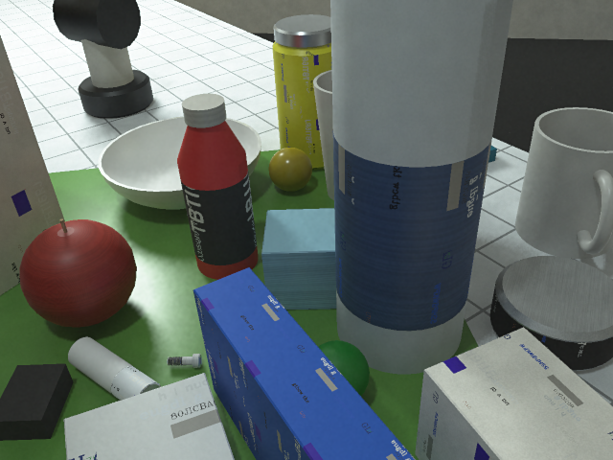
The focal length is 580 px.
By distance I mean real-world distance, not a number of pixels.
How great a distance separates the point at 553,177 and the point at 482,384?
0.225 m

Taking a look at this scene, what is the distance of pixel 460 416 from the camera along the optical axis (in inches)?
10.63

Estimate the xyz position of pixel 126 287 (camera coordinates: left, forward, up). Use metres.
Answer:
(0.129, 0.414, -0.041)

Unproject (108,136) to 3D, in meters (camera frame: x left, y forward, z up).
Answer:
(0.239, 0.699, 0.113)

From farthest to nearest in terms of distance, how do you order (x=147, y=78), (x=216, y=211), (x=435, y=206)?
(x=147, y=78), (x=216, y=211), (x=435, y=206)

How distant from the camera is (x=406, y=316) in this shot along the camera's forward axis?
351 millimetres

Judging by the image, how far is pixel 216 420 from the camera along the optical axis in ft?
1.065

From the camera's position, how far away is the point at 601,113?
0.473 m

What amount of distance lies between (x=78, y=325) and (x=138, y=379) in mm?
79

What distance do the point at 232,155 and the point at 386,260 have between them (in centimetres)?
14.9

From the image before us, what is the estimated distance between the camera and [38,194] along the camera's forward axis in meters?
0.466

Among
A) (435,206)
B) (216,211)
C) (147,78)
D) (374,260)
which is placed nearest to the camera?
(435,206)

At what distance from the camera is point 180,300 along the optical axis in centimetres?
45.0

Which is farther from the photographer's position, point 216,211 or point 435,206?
point 216,211

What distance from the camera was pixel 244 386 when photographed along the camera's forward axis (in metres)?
0.296

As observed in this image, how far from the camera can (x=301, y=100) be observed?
1.827 ft

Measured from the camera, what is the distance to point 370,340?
1.222ft

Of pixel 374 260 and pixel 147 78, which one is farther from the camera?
pixel 147 78

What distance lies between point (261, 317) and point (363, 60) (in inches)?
5.48

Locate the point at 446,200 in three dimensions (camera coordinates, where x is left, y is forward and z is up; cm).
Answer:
(-7.4, 30.5, 1.5)

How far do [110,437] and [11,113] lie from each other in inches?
9.97

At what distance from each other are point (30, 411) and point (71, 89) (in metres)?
0.603
